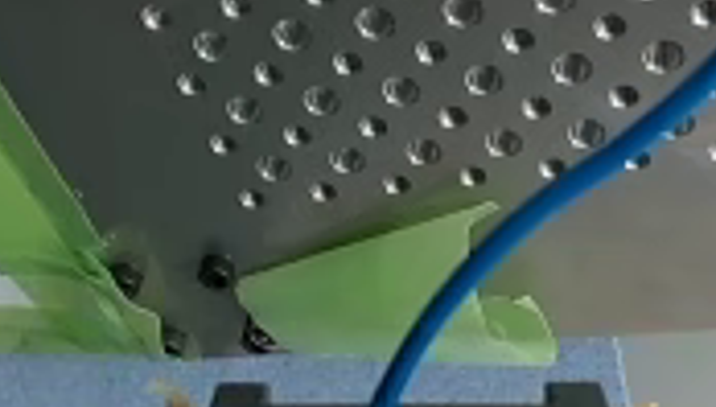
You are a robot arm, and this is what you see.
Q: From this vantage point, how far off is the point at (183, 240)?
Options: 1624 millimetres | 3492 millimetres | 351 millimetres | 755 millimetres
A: 351 millimetres
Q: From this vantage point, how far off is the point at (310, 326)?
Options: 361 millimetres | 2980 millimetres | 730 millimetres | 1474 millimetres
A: 361 millimetres
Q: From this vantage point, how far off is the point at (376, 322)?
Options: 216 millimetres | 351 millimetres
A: 351 millimetres
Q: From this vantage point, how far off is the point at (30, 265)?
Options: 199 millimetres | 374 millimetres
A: 374 millimetres
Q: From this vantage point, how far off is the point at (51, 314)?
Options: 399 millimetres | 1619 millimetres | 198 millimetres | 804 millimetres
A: 399 millimetres
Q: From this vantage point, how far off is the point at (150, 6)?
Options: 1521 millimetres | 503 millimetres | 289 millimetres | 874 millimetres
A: 289 millimetres
